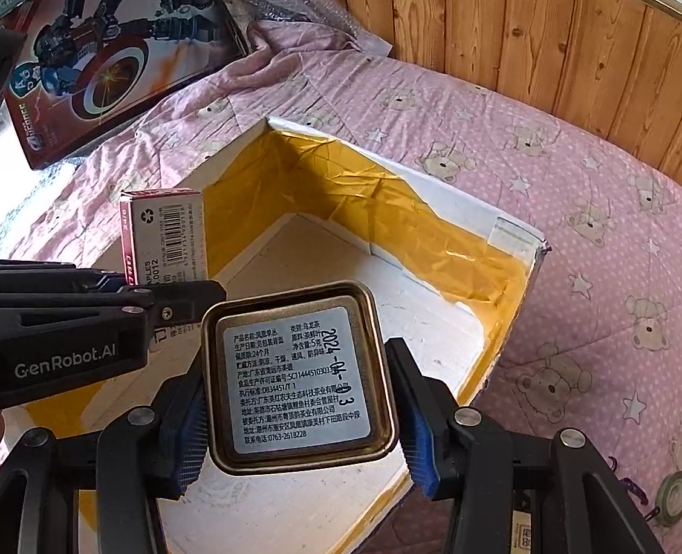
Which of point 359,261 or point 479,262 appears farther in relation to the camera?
point 359,261

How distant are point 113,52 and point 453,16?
0.542m

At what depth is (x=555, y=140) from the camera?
396 millimetres

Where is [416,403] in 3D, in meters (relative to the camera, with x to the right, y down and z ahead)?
(0.019, 0.031, 0.086)

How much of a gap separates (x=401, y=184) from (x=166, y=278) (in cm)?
15.7

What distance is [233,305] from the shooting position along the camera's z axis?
9.7cm

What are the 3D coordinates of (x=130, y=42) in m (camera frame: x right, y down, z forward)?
(-0.342, -0.387, 0.452)

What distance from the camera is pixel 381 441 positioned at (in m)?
0.082

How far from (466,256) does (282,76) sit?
430mm

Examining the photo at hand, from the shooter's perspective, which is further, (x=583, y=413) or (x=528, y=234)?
(x=583, y=413)

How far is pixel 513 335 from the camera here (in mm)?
283

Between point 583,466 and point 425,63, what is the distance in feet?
1.947

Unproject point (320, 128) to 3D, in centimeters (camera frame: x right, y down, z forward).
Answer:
(-2.3, -18.3, 43.5)

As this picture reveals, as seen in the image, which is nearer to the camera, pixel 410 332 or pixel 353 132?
pixel 410 332

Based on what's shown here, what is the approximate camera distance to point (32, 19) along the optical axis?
0.356 m

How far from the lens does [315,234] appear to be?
0.348 meters

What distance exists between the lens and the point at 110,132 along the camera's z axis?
49.0 centimetres

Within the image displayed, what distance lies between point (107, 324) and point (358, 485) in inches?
8.44

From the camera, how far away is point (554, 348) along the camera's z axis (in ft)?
0.891

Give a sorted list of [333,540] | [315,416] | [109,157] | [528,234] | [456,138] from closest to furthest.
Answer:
[315,416] → [528,234] → [333,540] → [456,138] → [109,157]

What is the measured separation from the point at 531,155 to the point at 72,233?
586 mm

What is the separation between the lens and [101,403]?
26.2cm

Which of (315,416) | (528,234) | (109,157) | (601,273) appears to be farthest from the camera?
(109,157)
